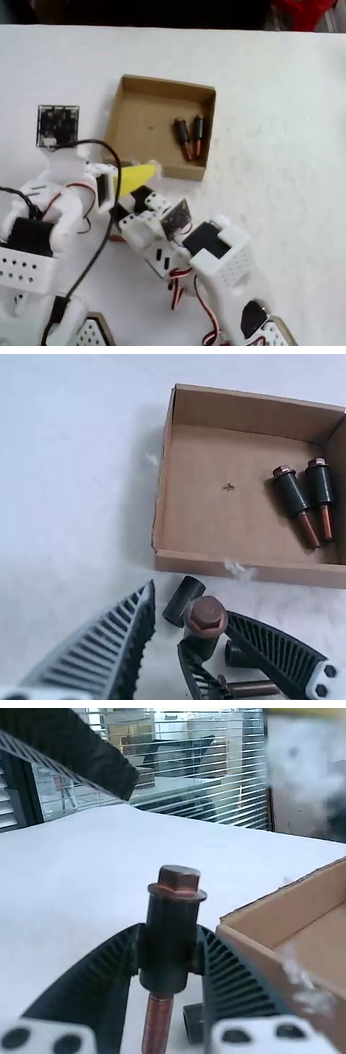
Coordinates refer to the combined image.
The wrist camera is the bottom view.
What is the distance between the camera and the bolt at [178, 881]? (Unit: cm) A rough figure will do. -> About 11 centimeters.
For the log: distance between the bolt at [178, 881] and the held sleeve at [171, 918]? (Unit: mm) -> About 13 millimeters.
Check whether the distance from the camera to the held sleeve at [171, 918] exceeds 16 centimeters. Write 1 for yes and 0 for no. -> 0
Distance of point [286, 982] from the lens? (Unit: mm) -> About 152 millimeters.
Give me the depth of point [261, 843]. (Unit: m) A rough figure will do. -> About 0.43 meters.
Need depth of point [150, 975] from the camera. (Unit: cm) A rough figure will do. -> About 12 centimeters.
